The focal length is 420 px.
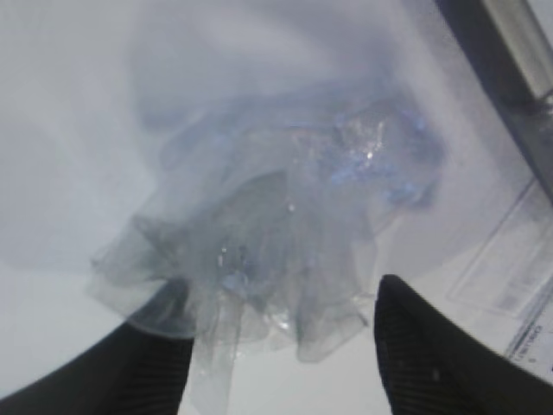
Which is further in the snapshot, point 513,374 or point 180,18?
point 180,18

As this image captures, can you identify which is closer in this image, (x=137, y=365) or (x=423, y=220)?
(x=137, y=365)

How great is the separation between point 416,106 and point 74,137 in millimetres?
86

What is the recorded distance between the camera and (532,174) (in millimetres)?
112

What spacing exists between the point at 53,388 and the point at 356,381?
0.112 m

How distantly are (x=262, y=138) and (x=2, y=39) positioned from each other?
0.063 metres

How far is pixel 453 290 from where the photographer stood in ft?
0.434

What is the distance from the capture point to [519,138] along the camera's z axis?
0.105 metres

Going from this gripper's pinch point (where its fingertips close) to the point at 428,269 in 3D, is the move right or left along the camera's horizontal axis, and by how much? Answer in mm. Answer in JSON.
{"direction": "right", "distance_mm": 43}

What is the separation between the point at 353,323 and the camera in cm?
13.8

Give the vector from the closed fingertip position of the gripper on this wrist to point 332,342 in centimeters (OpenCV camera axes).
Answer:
(1.6, 1.8, 2.2)

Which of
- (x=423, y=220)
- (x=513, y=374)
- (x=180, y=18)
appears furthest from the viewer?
(x=423, y=220)

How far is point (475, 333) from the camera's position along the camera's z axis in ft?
0.462

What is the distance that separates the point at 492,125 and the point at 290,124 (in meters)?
0.050

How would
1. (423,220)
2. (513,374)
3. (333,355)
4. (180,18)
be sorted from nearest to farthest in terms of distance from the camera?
1. (513,374)
2. (180,18)
3. (423,220)
4. (333,355)

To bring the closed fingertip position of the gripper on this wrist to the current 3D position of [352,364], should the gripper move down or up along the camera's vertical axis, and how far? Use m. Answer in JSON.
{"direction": "down", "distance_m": 0.028}

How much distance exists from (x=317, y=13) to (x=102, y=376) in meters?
0.083

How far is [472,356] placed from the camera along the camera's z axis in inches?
3.08

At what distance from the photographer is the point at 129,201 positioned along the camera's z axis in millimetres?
118

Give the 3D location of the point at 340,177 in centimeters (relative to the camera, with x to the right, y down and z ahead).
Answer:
(1.7, -0.4, 11.3)

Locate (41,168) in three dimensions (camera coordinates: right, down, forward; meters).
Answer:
(-0.062, -0.007, 0.113)

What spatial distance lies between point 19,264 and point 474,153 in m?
0.133

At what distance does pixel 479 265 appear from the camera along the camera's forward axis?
0.127m

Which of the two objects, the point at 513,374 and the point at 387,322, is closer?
the point at 513,374

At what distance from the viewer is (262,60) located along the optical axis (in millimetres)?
99

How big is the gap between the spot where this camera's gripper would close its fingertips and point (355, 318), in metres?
0.030

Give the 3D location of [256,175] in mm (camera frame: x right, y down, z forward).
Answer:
(-6, -5, 114)
